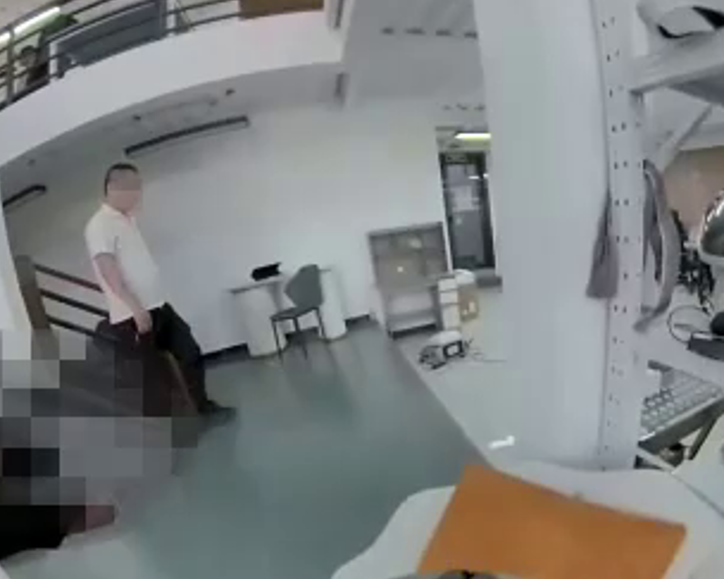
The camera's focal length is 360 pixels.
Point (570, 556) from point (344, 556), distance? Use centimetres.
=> 92.4 centimeters
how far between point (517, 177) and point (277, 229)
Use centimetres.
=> 355.8 centimeters
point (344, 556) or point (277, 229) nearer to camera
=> point (344, 556)
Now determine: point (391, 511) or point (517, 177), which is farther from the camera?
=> point (391, 511)
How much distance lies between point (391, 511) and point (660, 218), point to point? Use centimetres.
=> 126.4 centimeters
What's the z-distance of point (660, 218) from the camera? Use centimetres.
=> 44.6 centimeters
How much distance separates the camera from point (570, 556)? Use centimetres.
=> 34.4 centimeters
